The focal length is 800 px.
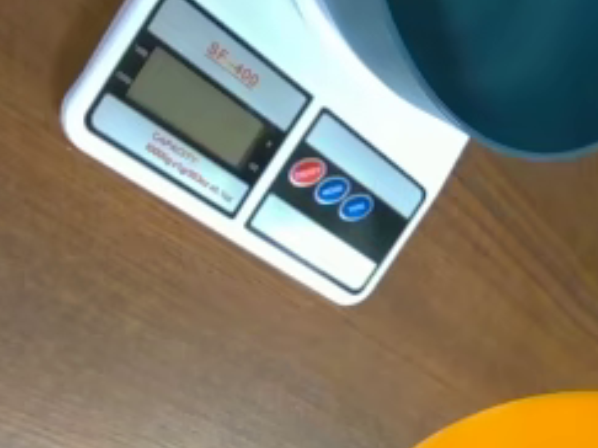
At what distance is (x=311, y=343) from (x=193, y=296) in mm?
65

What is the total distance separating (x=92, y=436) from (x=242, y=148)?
0.13 m

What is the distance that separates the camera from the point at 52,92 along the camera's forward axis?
28.5cm

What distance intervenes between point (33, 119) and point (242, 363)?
0.13m

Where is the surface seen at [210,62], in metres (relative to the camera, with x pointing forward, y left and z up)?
(0.290, 0.031, 0.056)

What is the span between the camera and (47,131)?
0.29m

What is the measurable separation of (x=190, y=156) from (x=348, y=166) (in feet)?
0.22

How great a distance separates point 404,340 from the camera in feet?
1.29

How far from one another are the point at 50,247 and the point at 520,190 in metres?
0.24

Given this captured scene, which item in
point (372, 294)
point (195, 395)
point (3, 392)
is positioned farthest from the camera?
point (372, 294)

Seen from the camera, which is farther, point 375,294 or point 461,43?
point 375,294

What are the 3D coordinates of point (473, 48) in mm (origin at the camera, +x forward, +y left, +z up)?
(322, -70, 69)

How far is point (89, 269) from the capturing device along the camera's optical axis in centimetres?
30.3

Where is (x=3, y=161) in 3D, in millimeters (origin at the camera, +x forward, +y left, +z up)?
(281, 100, 21)

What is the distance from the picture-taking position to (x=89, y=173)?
0.30 meters

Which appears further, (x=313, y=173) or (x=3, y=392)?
(x=313, y=173)

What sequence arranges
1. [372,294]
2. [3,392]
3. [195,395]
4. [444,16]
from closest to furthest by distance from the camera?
[3,392] → [444,16] → [195,395] → [372,294]

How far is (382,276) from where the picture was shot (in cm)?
37.7

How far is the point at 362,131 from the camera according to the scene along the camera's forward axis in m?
0.33

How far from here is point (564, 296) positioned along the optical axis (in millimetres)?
450

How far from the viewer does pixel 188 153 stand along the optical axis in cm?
29.7

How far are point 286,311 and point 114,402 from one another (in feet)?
0.27
